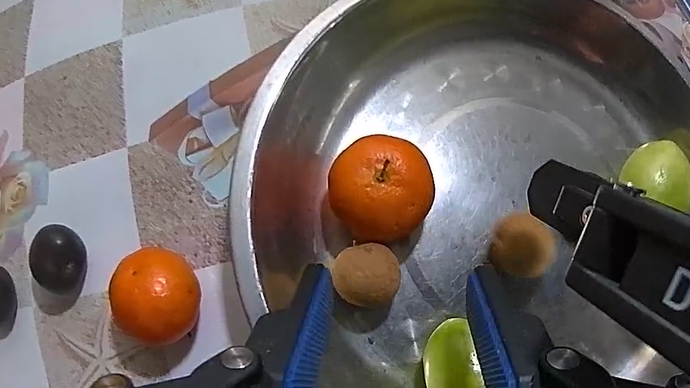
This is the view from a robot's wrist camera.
> One statement says the small longan located at <523, 245> is right of the image centre; another says it is left. Which should be rejected, the first or the second?
A. the second B. the first
A.
> If the small longan located at <523, 245> and the small brown round fruit located at <365, 271> were accidentally swapped, on which side of the small longan located at <523, 245> would the small brown round fruit located at <365, 271> then be, right or left?
A. right B. left
A.
> Does moving the round steel bowl located at <503, 69> to the image centre require decreasing its x-coordinate?
A. no B. yes
B.
> Would the round steel bowl located at <503, 69> be on the right or left hand side of a person facing the camera head-on?
A. right B. left
B.
